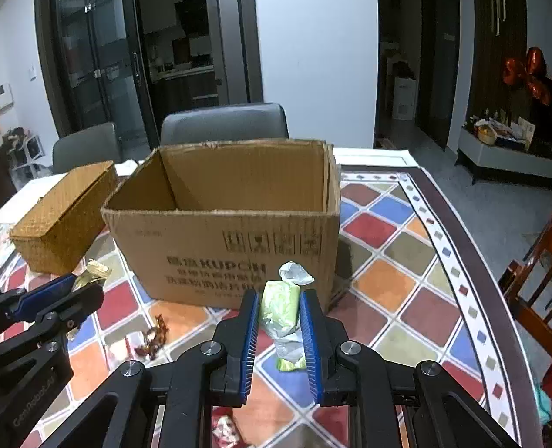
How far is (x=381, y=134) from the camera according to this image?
105.72 inches

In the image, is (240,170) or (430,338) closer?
(430,338)

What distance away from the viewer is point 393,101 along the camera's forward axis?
9.599ft

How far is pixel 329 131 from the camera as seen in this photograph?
136.8 centimetres

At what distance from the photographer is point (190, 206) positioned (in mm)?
393

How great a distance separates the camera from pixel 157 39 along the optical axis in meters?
2.83

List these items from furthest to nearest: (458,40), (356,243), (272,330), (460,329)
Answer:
1. (458,40)
2. (356,243)
3. (460,329)
4. (272,330)

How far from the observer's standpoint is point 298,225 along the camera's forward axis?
20.5 cm

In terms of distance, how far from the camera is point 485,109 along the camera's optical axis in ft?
5.55

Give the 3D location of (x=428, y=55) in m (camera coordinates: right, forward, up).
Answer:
(1.799, 2.336, 2.009)

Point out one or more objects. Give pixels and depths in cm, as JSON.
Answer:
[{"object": "red-and-white packet", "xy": [227, 430], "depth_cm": 18.2}, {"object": "pale green wrapped snack", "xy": [281, 308], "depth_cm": 11.4}]

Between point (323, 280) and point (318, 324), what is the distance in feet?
0.53

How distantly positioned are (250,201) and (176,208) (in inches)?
4.71

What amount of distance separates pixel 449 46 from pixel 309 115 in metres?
2.06

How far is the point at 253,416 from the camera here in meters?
0.21

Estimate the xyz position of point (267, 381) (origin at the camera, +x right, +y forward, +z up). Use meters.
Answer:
(-0.009, 0.237, -0.158)

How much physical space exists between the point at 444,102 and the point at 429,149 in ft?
1.90
